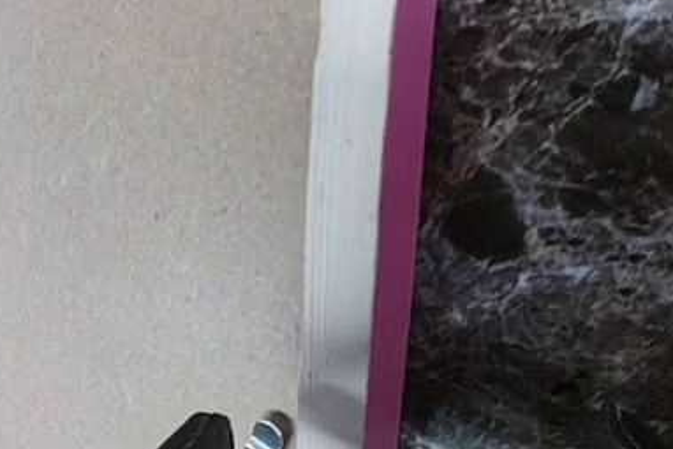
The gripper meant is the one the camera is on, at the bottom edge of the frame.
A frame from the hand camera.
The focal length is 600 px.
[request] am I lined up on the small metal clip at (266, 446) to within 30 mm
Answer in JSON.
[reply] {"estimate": false}
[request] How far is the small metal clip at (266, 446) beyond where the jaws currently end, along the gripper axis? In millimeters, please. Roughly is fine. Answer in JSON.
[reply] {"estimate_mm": 21}
